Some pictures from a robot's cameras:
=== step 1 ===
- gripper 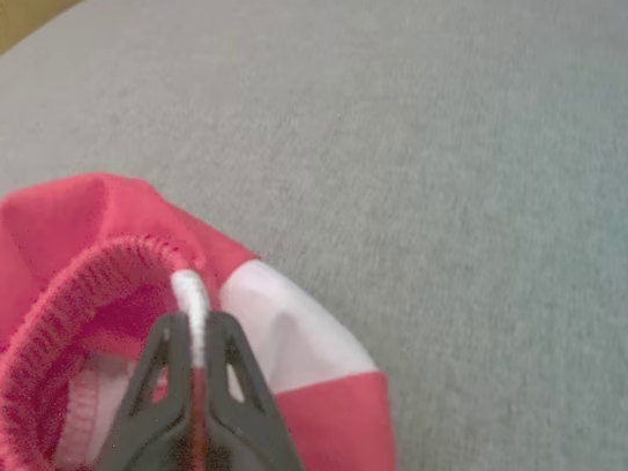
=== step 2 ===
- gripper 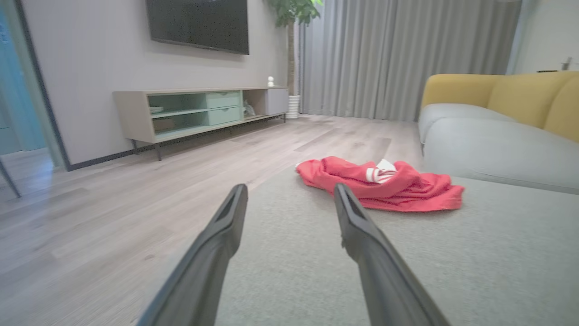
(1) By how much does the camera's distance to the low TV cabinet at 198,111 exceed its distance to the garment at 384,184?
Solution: 162.7 cm
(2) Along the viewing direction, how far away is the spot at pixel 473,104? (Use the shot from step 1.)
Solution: 26.6 cm
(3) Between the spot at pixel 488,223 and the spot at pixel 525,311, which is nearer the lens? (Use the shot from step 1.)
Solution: The spot at pixel 525,311
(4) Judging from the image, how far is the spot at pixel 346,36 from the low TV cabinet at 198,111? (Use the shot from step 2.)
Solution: 278.5 cm
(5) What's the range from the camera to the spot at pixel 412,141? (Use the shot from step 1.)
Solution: 24.5 cm
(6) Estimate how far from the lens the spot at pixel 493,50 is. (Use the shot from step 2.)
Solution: 271.4 cm
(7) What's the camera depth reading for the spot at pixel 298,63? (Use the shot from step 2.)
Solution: 392.3 cm
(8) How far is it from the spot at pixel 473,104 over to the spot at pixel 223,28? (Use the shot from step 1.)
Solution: 16.6 cm
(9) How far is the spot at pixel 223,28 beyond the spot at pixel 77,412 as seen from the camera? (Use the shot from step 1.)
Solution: 24.0 cm
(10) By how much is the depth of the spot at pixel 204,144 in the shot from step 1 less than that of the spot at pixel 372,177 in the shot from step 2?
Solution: 6.9 cm
